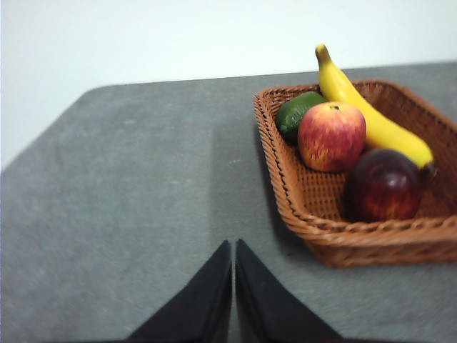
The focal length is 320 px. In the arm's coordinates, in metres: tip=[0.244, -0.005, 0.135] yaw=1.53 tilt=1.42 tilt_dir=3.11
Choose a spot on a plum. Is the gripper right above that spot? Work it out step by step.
Plum: at (385, 186)
Spot straight below the gripper: below the picture
Gap right in the picture: about 0.112 m
Gap up in the picture: about 0.118 m
Picture right, in the arm's axes = (cos(yaw), sin(yaw)) = (cos(1.53), sin(1.53)) = (0.041, 0.999)
Picture up, in the arm's axes = (-sin(yaw), cos(yaw)) = (-0.999, 0.041)
Move = gap right * picture right + gap up * picture up = 0.112 * (0.041, 0.999) + 0.118 * (-0.999, 0.041) = (-0.113, 0.117) m
New position = tip + move = (0.244, -0.005) + (-0.113, 0.117) = (0.131, 0.112) m
Length of the move = sqrt((-0.113)^2 + 0.117^2) = 0.163 m
Lined up (within 0.02 m)? 0.163 >= 0.02, so no
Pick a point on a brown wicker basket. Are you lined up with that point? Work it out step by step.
Brown wicker basket: at (300, 207)
Spot straight below the gripper: below the picture
Gap right in the picture: about 0.045 m
Gap up in the picture: about 0.098 m
Picture right, in the arm's axes = (cos(yaw), sin(yaw)) = (cos(1.53), sin(1.53)) = (0.041, 0.999)
Picture up, in the arm's axes = (-sin(yaw), cos(yaw)) = (-0.999, 0.041)
Move = gap right * picture right + gap up * picture up = 0.045 * (0.041, 0.999) + 0.098 * (-0.999, 0.041) = (-0.096, 0.049) m
New position = tip + move = (0.244, -0.005) + (-0.096, 0.049) = (0.148, 0.044) m
Length of the move = sqrt((-0.096)^2 + 0.049^2) = 0.108 m
Lined up (within 0.02 m)? 0.108 >= 0.02, so no
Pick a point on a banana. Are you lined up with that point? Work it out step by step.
Banana: at (371, 118)
Spot straight below the gripper: below the picture
Gap right in the picture: about 0.153 m
Gap up in the picture: about 0.256 m
Picture right, in the arm's axes = (cos(yaw), sin(yaw)) = (cos(1.53), sin(1.53)) = (0.041, 0.999)
Picture up, in the arm's axes = (-sin(yaw), cos(yaw)) = (-0.999, 0.041)
Move = gap right * picture right + gap up * picture up = 0.153 * (0.041, 0.999) + 0.256 * (-0.999, 0.041) = (-0.249, 0.163) m
New position = tip + move = (0.244, -0.005) + (-0.249, 0.163) = (-0.005, 0.158) m
Length of the move = sqrt((-0.249)^2 + 0.163^2) = 0.298 m
Lined up (within 0.02 m)? 0.298 >= 0.02, so no
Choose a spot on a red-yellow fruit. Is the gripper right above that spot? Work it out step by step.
Red-yellow fruit: at (332, 136)
Spot straight below the gripper: below the picture
Gap right in the picture: about 0.094 m
Gap up in the picture: about 0.201 m
Picture right, in the arm's axes = (cos(yaw), sin(yaw)) = (cos(1.53), sin(1.53)) = (0.041, 0.999)
Picture up, in the arm's axes = (-sin(yaw), cos(yaw)) = (-0.999, 0.041)
Move = gap right * picture right + gap up * picture up = 0.094 * (0.041, 0.999) + 0.201 * (-0.999, 0.041) = (-0.197, 0.102) m
New position = tip + move = (0.244, -0.005) + (-0.197, 0.102) = (0.047, 0.097) m
Length of the move = sqrt((-0.197)^2 + 0.102^2) = 0.222 m
Lined up (within 0.02 m)? 0.222 >= 0.02, so no
